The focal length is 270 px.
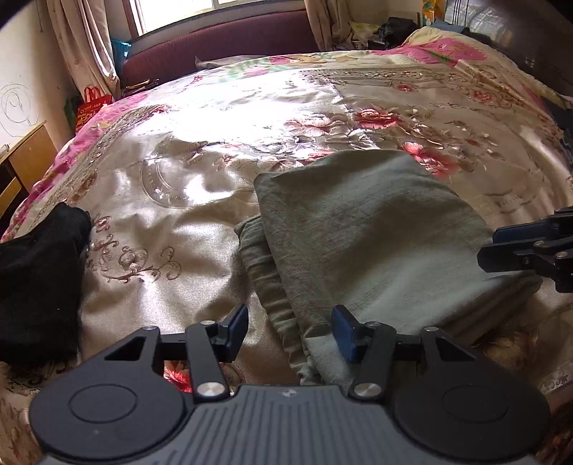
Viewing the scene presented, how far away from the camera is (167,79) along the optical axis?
1637 millimetres

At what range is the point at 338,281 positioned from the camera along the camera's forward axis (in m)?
0.172

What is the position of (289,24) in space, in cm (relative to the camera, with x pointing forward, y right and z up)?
(155.2, 0.6, 176.5)

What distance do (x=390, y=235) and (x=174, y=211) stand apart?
0.226 metres

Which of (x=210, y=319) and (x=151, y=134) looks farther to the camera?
(x=151, y=134)

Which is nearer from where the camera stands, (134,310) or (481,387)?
(481,387)

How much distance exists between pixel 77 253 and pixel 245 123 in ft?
1.181

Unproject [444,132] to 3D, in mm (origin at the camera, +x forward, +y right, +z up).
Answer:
(381, 274, 205)

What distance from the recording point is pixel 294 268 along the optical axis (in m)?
0.174

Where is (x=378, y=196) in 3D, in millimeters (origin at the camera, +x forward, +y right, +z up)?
(215, 76, 44)

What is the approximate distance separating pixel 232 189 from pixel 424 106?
494 millimetres

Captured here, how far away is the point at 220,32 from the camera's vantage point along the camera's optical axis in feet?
4.996

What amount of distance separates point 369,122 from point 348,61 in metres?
0.621

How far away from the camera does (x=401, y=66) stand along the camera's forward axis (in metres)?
0.701

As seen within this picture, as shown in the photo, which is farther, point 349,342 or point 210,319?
point 210,319

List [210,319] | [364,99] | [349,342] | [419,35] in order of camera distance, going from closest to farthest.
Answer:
1. [349,342]
2. [210,319]
3. [364,99]
4. [419,35]

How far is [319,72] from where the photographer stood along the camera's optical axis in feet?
2.268

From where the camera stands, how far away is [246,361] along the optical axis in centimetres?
17.9

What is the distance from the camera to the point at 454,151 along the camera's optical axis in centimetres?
33.2

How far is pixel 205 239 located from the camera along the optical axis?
252 millimetres

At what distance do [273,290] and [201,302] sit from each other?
6.5 centimetres

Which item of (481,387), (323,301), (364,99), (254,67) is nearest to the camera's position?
(481,387)

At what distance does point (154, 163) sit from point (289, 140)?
218 millimetres
